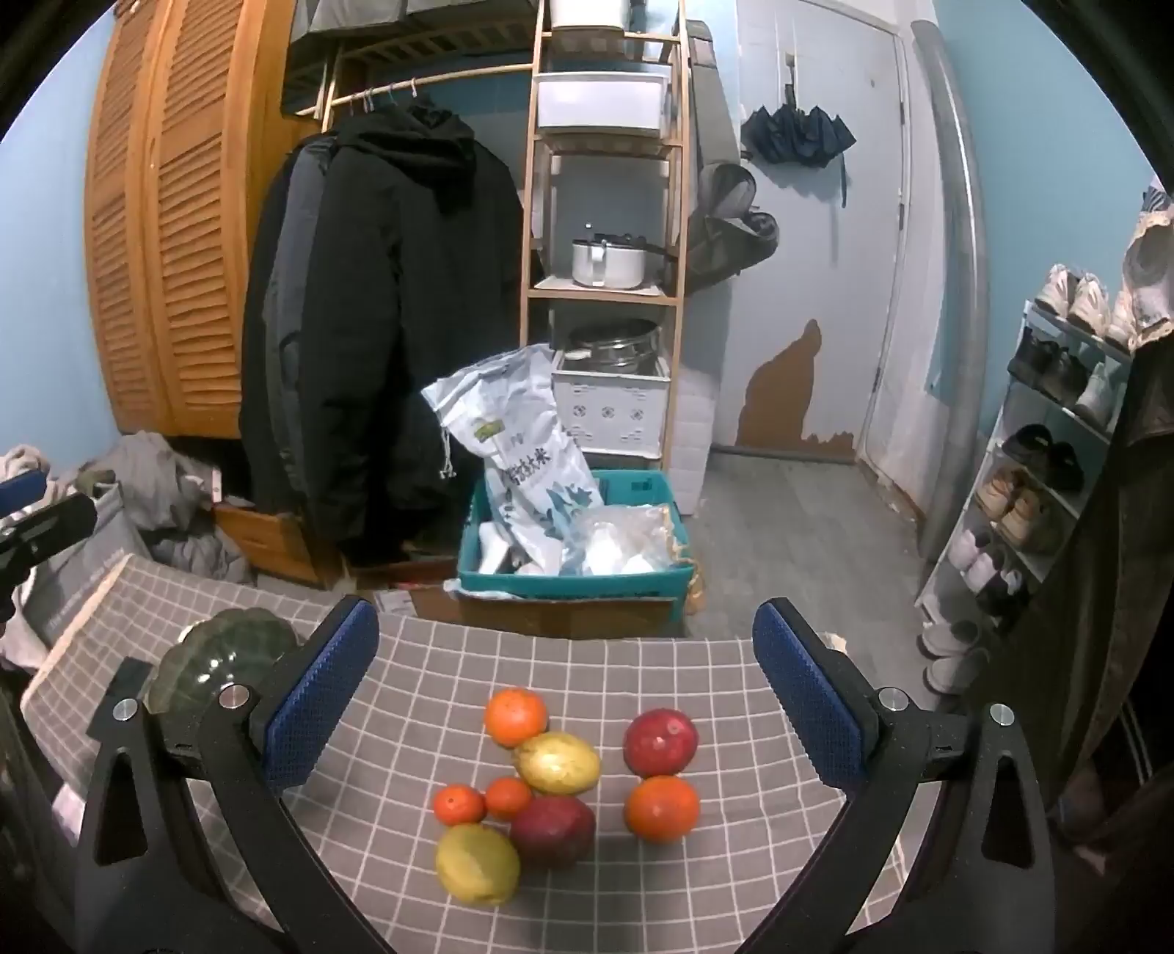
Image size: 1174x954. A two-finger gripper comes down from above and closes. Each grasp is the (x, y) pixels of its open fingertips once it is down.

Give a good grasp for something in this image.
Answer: [[623, 785], [697, 838]]

